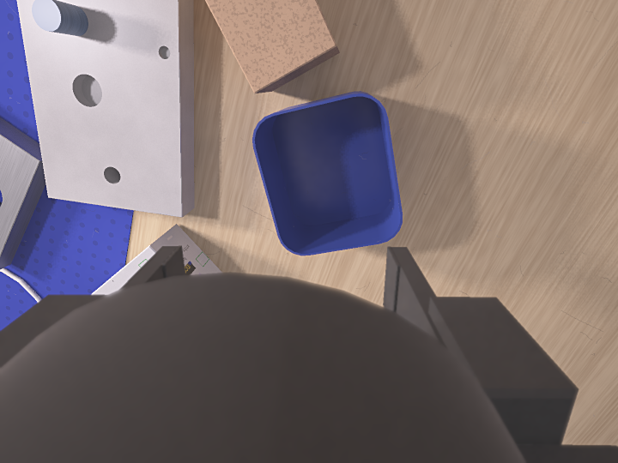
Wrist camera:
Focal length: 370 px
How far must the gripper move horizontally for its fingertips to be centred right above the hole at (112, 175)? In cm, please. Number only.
16.6
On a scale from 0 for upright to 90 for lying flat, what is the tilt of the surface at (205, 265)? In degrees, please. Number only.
0
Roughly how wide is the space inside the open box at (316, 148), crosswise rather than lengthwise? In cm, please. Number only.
8.4
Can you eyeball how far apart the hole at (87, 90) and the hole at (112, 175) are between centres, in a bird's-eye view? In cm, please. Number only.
6.3
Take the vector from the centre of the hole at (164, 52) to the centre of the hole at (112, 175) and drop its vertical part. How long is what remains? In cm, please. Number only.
10.4
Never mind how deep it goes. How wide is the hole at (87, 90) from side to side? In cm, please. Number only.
2.3
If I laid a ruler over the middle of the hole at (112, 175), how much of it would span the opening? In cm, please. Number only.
1.4
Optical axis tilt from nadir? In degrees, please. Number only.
23
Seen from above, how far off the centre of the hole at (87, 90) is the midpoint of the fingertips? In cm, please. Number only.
18.1
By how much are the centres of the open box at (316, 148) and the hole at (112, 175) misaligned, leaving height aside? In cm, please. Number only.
17.4
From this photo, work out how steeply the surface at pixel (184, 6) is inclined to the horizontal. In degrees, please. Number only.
90
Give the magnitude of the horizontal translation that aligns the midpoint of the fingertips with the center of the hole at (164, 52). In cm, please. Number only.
13.7
